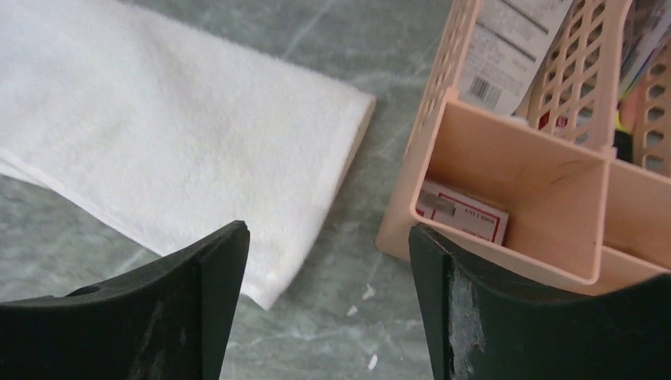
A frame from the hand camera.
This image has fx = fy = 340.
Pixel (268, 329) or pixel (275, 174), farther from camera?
pixel (275, 174)
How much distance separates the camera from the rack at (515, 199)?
21.9 centimetres
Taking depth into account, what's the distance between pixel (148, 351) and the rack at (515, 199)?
21.3 centimetres
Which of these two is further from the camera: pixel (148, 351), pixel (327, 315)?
pixel (327, 315)
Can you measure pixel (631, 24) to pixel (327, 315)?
26.4 centimetres
